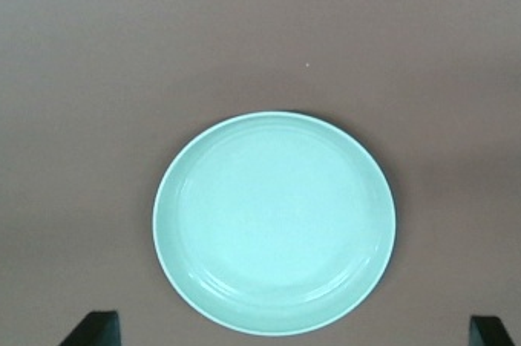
**Determine whether the blue plate @ (271, 221) is wider than 30 cm. Return a boolean.**
false

